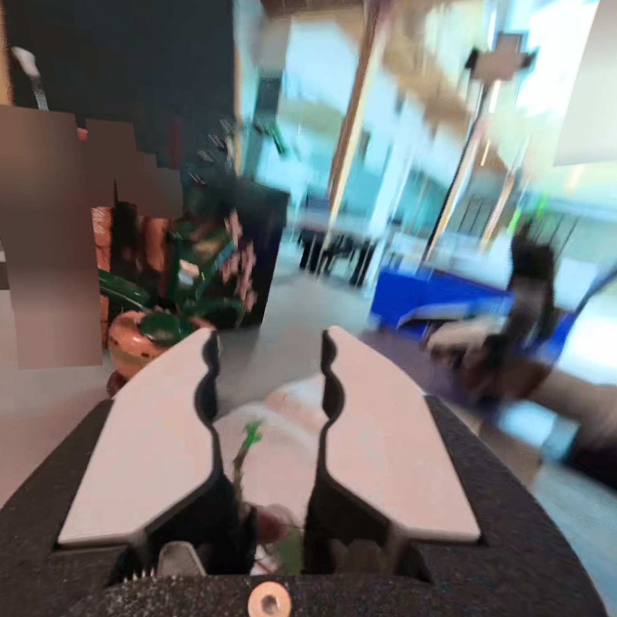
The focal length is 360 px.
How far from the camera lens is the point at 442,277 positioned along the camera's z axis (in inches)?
25.31

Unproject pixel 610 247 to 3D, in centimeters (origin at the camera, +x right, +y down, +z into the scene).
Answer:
(366.8, -65.7, 504.8)

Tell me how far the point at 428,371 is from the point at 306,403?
26.2cm

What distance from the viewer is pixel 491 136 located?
530.6 cm

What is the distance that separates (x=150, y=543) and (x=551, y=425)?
1.835 ft

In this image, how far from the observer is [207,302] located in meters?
0.28

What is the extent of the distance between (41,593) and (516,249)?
0.49 metres

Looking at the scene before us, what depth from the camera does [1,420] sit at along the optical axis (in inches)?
8.47

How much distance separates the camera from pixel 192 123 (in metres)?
0.50

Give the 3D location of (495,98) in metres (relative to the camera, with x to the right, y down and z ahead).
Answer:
(2.271, -2.526, 5.230)

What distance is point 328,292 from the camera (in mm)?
925

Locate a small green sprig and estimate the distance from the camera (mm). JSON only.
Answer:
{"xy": [249, 436], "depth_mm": 278}

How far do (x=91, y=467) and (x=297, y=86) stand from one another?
612.0 centimetres

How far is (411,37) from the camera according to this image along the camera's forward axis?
4.95m

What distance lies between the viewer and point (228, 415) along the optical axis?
29.9 centimetres
